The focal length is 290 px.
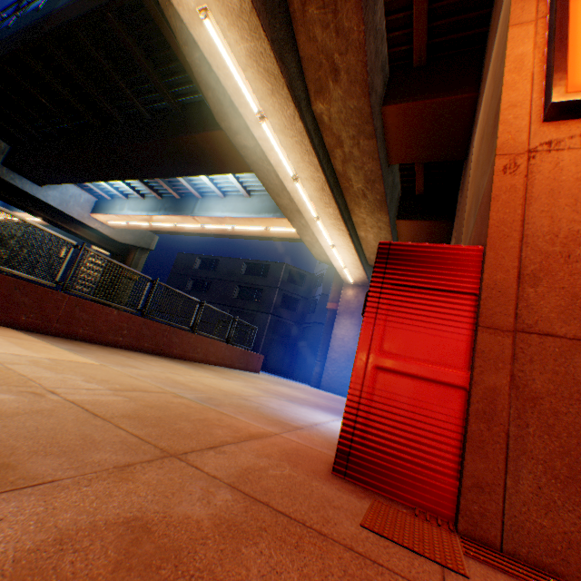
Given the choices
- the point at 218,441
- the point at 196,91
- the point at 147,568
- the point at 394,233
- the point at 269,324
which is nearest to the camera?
the point at 147,568

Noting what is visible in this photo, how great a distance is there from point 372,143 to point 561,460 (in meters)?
7.81

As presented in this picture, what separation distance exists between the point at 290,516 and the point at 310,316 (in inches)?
1150

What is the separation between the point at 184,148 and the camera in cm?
1141

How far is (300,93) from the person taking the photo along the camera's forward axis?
262 inches

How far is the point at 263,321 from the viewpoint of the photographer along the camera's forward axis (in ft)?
103

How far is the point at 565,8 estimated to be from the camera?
2436 mm

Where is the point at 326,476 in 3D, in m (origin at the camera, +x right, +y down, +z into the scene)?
(0.27, 1.38, 2.15)

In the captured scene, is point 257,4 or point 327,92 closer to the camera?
point 257,4

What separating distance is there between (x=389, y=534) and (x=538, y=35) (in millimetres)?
4166

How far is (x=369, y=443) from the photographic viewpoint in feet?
7.33

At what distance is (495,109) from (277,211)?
12.6m

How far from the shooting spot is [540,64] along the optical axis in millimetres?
2561

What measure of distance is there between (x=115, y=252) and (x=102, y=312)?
21721mm

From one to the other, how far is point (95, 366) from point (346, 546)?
406 centimetres

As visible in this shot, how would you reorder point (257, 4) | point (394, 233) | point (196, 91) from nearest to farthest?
point (257, 4)
point (196, 91)
point (394, 233)

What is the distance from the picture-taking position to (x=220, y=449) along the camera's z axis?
2092 millimetres

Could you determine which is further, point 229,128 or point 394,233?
point 394,233

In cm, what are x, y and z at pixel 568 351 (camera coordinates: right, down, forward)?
(176, 39, 184)

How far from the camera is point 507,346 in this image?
197 centimetres

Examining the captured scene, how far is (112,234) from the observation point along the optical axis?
77.5ft

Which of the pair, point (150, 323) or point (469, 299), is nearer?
point (469, 299)

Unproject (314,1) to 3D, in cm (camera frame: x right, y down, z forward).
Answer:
(46, -549, 552)
